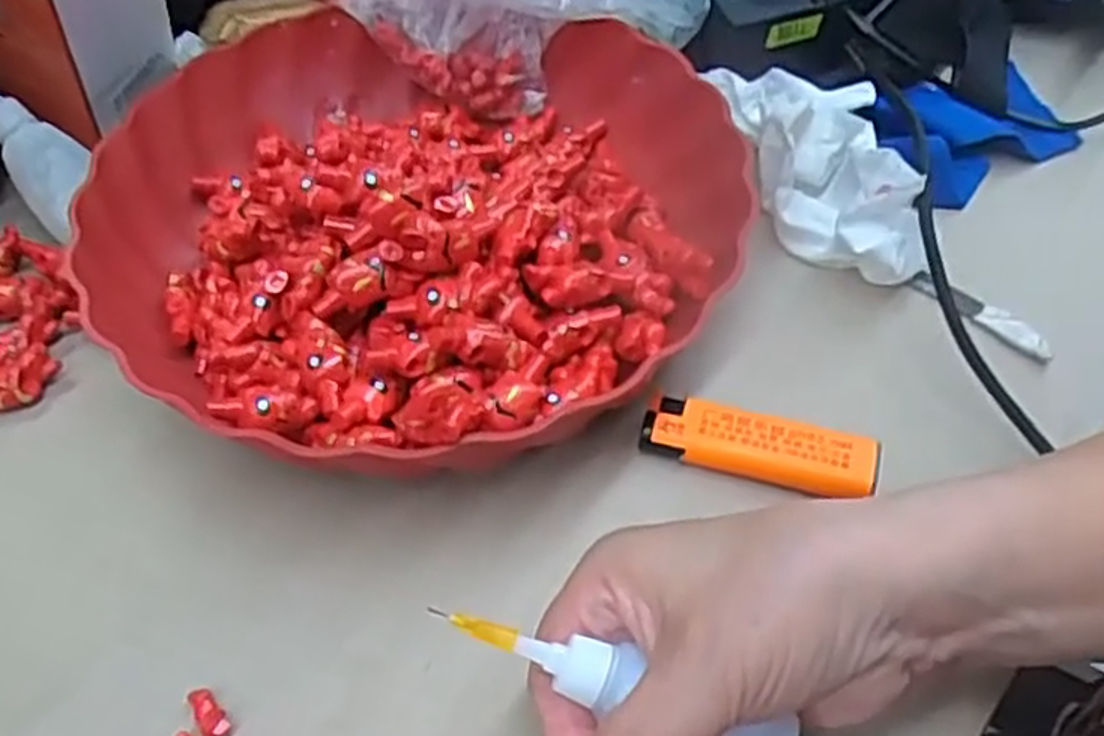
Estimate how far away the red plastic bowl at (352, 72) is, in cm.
38.2
